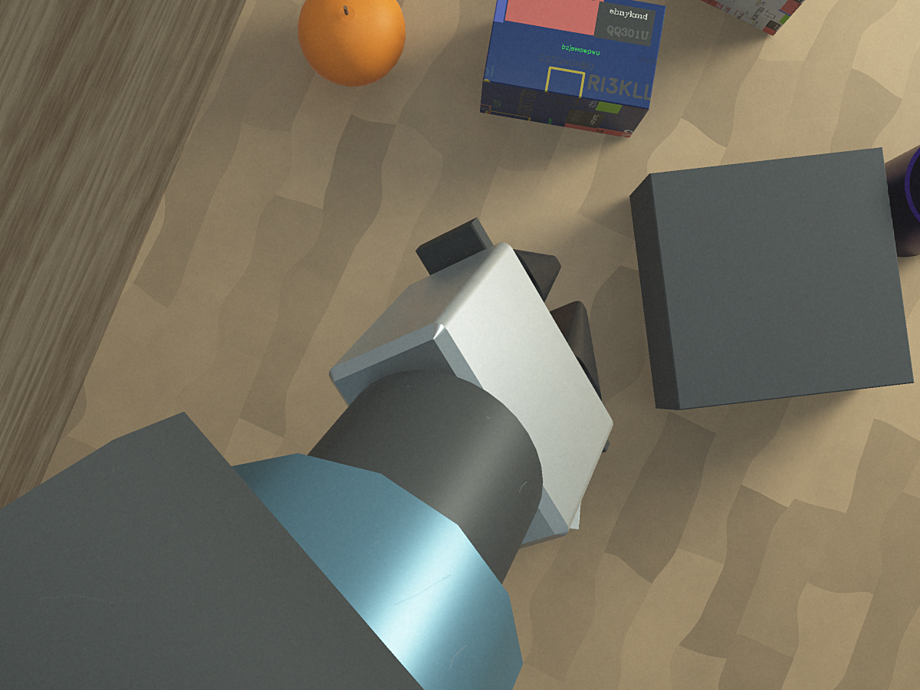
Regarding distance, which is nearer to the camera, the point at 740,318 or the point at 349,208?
the point at 740,318

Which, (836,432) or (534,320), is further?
(836,432)

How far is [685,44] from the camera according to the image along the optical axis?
72.8 centimetres

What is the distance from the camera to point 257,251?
720mm

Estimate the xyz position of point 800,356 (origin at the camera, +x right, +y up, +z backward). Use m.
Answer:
(0.212, -0.007, -0.643)

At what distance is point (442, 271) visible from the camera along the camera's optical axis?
0.323 meters

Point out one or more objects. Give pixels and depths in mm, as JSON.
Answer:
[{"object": "box", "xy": [770, 280], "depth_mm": 645}]

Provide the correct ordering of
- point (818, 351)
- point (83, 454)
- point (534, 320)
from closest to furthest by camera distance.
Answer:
point (534, 320) < point (818, 351) < point (83, 454)

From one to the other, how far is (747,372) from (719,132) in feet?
0.613

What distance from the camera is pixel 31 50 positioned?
1.640 m

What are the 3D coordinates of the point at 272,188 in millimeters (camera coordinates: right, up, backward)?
(-131, 110, -722)

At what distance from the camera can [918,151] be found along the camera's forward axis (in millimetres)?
644

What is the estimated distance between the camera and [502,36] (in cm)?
65.2

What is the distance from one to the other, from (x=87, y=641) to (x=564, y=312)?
0.832 feet

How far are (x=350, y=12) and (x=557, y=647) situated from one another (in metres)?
0.445

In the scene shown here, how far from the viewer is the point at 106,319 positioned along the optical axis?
1621 millimetres

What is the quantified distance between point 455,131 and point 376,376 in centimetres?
47.3

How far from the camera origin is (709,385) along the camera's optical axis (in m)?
0.642
